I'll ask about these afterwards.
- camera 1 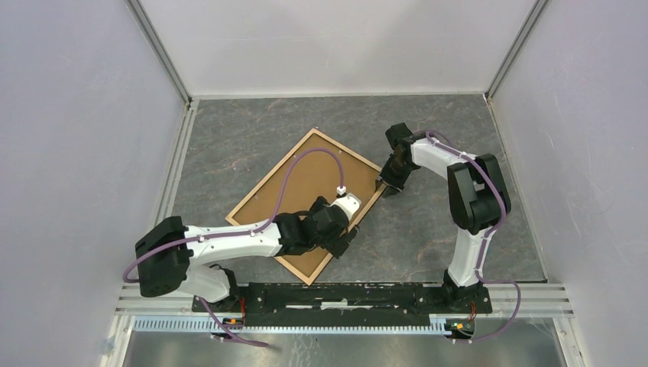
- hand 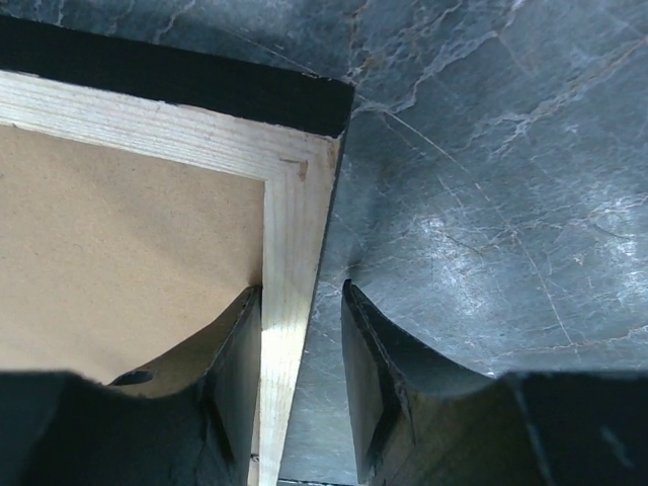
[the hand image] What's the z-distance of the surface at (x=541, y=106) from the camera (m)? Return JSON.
{"result_m": 0.093}
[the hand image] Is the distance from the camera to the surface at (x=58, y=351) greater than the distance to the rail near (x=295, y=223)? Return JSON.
{"result": true}
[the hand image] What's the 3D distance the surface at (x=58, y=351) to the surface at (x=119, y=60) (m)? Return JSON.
{"result_m": 0.202}
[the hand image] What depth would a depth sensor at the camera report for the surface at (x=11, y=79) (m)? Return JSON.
{"result_m": 0.090}
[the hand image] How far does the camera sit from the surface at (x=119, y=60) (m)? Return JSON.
{"result_m": 0.094}
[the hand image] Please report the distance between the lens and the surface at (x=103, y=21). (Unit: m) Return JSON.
{"result_m": 0.096}
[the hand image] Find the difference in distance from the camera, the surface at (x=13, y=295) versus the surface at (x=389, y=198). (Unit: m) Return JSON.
{"result_m": 0.073}
